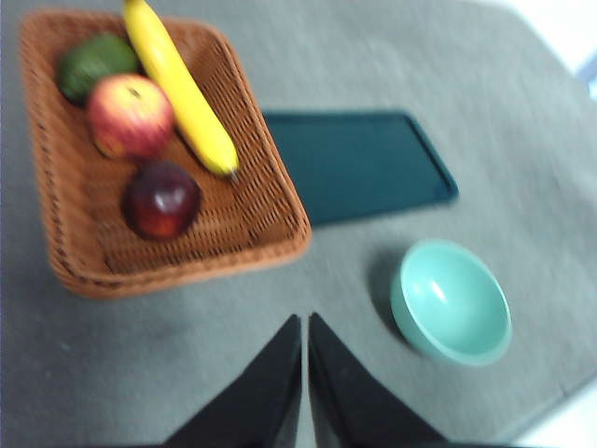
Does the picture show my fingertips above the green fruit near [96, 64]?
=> No.
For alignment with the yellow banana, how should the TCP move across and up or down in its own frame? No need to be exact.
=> Move 123 mm to the left and 52 mm up to align with the yellow banana.
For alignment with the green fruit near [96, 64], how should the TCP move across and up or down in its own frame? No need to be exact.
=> Move 187 mm to the left and 72 mm up to align with the green fruit near [96, 64].
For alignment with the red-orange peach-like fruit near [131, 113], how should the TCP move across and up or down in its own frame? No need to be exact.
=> Move 143 mm to the left and 34 mm up to align with the red-orange peach-like fruit near [131, 113].
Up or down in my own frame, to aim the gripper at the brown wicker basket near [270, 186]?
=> In the gripper frame, pointing straight at the brown wicker basket near [270, 186] requires the gripper to move down.
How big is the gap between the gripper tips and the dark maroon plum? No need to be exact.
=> 237 mm.
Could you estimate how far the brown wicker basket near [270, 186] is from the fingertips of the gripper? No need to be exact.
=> The gap is 283 mm.
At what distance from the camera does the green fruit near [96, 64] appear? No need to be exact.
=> Around 379 mm.
